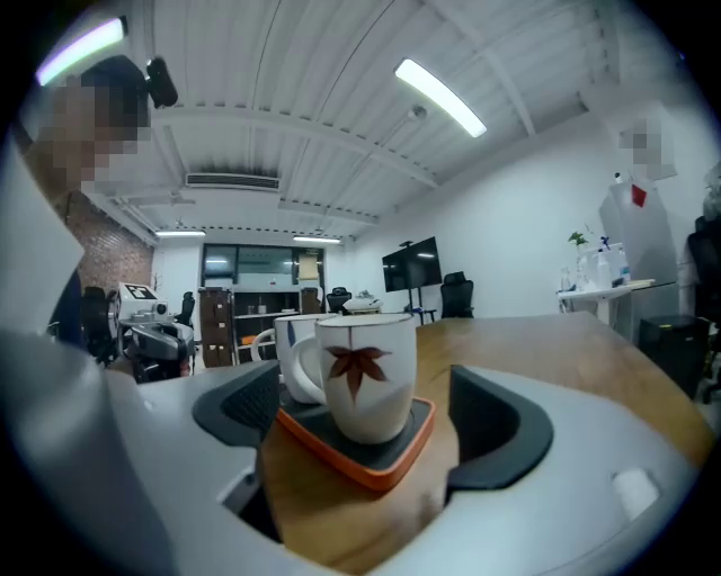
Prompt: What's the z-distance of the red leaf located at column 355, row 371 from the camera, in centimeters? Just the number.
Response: 9.3

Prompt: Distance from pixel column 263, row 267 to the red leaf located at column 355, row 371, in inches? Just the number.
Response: 191.2

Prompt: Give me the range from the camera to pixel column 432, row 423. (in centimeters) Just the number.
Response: 11.9

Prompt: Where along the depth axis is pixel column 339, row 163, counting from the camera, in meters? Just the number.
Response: 2.315

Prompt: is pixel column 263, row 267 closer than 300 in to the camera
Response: Yes.

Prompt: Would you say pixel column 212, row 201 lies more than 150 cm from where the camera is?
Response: Yes.

